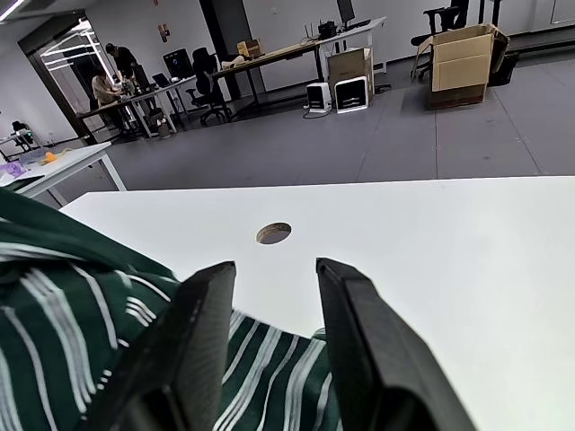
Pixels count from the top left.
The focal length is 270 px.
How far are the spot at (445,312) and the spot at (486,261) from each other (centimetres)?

7.6 cm

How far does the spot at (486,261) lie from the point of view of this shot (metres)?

0.267 m

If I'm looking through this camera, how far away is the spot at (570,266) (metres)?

0.240 m

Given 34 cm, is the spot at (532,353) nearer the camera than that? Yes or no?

Yes

